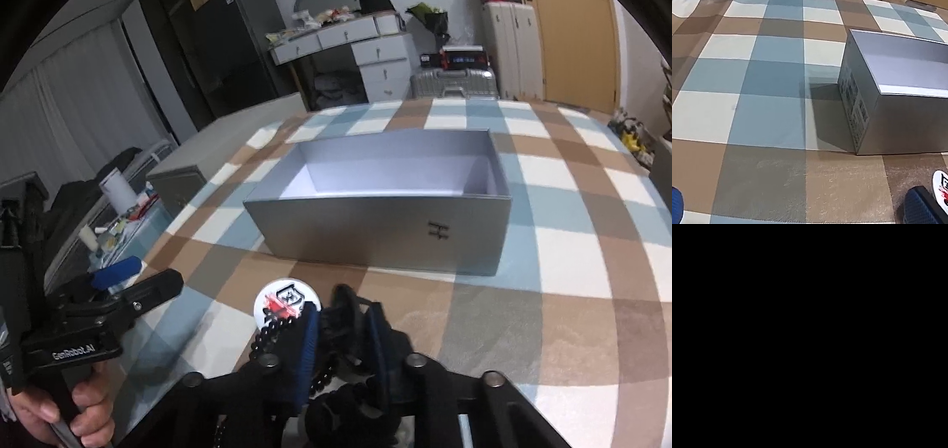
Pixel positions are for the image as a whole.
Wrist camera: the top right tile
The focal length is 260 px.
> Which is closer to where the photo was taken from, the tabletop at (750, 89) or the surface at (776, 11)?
The tabletop at (750, 89)
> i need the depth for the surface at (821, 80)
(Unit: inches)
10.9 inches
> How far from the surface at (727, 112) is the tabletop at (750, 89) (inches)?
1.5 inches
